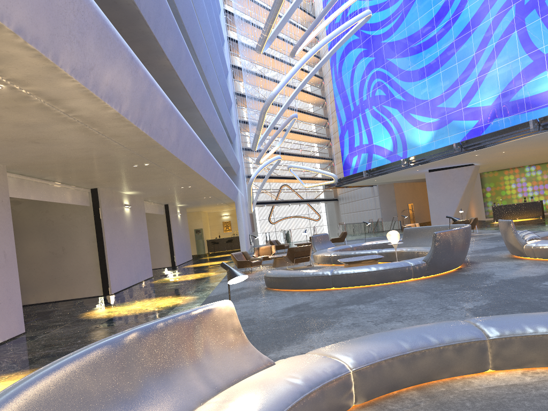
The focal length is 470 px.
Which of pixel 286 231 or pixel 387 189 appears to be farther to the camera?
pixel 387 189

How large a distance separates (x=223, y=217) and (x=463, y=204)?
2039 cm

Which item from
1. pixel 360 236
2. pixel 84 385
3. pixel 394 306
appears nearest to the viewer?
pixel 84 385

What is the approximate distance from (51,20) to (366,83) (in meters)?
33.8

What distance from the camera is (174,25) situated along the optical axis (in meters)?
11.4

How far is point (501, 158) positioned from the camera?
30.1m

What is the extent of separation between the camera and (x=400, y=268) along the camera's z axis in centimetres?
1018

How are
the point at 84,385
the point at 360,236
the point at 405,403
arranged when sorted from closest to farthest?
the point at 84,385
the point at 405,403
the point at 360,236

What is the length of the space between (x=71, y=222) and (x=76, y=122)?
8.86 m

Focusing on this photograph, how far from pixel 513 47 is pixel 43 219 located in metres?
22.0

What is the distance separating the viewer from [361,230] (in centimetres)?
5205

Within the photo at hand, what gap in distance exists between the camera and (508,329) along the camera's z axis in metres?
4.20

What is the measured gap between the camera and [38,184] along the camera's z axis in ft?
38.8

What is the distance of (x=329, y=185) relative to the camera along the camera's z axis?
40.5 metres

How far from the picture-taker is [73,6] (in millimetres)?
4790

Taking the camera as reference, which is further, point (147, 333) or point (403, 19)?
point (403, 19)

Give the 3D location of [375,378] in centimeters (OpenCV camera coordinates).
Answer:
(83, 127, 386)

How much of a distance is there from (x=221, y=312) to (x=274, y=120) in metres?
25.1

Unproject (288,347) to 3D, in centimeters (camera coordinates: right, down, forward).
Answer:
(19, 159, 600)

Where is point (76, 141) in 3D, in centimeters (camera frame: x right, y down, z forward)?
(-346, -142, 833)

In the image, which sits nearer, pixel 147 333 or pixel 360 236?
pixel 147 333

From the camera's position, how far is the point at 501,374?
13.8 feet

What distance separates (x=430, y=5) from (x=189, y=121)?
16873 millimetres
